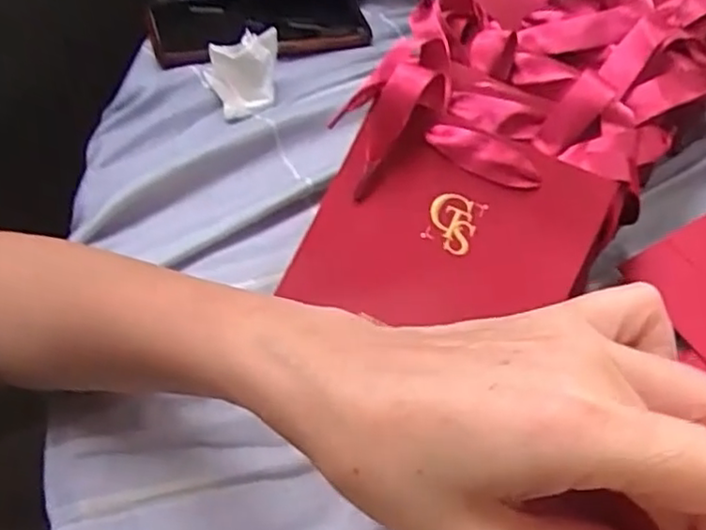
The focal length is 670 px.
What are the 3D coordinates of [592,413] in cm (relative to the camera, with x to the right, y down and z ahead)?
(5.4, 3.4, 15.3)

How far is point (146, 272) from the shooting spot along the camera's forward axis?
0.868 ft

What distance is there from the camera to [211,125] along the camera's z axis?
45.8 centimetres

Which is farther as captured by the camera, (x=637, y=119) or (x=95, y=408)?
(x=637, y=119)

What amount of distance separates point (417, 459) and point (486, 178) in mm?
224

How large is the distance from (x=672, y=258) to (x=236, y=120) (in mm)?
288

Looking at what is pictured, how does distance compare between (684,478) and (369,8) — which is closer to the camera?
(684,478)

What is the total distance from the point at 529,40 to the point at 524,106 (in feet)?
0.237

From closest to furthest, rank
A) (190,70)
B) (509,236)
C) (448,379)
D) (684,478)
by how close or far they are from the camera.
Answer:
1. (684,478)
2. (448,379)
3. (509,236)
4. (190,70)

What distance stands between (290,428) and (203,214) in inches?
9.59

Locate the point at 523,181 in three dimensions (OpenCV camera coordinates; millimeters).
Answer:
(90, -44, 355)

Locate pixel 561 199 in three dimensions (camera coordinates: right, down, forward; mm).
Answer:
(109, -34, 350)

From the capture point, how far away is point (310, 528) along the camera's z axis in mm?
298

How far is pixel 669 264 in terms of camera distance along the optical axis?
39.0cm

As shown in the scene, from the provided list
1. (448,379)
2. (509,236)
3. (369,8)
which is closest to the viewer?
(448,379)

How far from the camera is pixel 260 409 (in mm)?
198

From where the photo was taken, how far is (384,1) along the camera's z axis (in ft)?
1.892

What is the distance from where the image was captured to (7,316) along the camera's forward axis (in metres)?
0.280

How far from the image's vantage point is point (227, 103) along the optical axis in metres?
0.464

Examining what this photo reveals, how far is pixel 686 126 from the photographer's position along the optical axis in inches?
19.83

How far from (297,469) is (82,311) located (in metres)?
0.123

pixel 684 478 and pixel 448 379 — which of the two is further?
pixel 448 379

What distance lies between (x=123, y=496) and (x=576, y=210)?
0.852 ft
